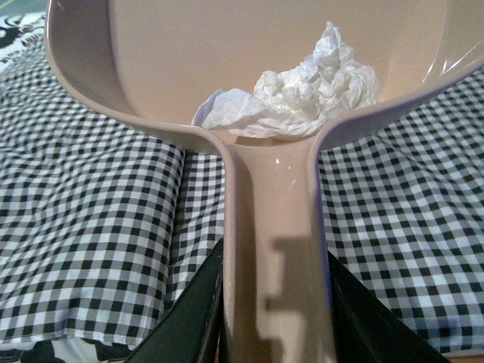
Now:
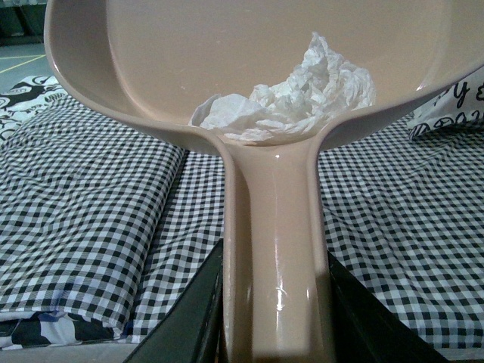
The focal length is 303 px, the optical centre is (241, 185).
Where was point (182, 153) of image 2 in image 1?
hidden
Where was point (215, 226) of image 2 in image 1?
hidden
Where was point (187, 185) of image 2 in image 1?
hidden
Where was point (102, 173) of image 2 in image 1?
[98, 133]
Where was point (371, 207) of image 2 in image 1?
[460, 144]
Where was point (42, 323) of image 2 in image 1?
[54, 342]
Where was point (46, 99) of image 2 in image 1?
[23, 43]
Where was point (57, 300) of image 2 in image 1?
[63, 323]
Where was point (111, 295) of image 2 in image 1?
[133, 306]
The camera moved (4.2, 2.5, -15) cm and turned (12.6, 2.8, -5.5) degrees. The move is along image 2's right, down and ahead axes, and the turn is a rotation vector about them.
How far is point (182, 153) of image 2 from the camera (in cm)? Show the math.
Same point in image 1: hidden, so can't triangulate
Depth: about 82.2 cm
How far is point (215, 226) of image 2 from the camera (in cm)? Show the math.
Same point in image 1: hidden, so can't triangulate
Depth: about 61.1 cm
